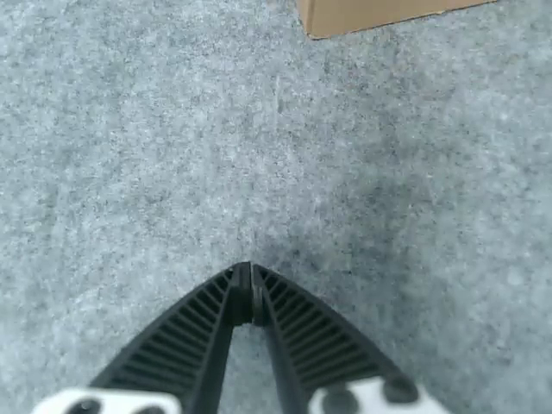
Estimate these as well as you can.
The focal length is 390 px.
The spot at pixel <3, 21> has a depth from the camera of 0.189m.
The spot at pixel <251, 36> has a depth from the camera of 0.188m.
The spot at pixel <310, 94> has a depth from the camera of 0.179m.
The spot at pixel <198, 267> has a depth from the camera of 0.156m.
The spot at pixel <335, 46> has a depth from the camera of 0.187m.
